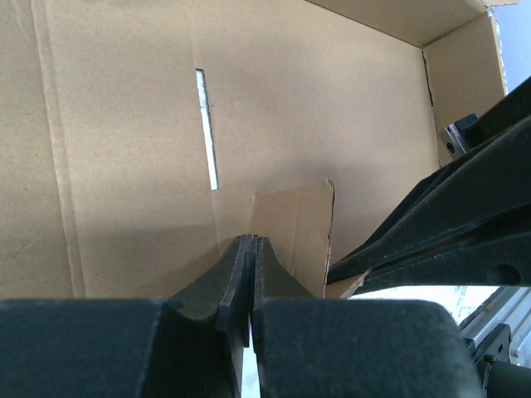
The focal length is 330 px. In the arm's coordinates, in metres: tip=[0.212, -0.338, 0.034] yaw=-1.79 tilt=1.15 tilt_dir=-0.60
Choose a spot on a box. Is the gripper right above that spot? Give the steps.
Box: at (342, 95)
Going straight down, the gripper lands at: (253, 244)
Gap right in the image ≈ 0.091 m
Gap up in the image ≈ 0.106 m
Image right, in the arm's axes = (cos(yaw), sin(yaw)) = (cos(-1.79), sin(-1.79)) = (-0.217, -0.976)
Image up, in the arm's axes = (-sin(yaw), cos(yaw)) = (0.976, -0.217)
Move = gap right × image right + gap up × image up = 0.091 × (-0.217, -0.976) + 0.106 × (0.976, -0.217) = (0.084, -0.112) m
Goal = tip + move = (0.212, -0.338) + (0.084, -0.112) = (0.296, -0.450) m
Distance to move = √(0.084² + (-0.112)²) = 0.140 m
Lined up (within 0.02 m)? 0.140 ≥ 0.02, so no
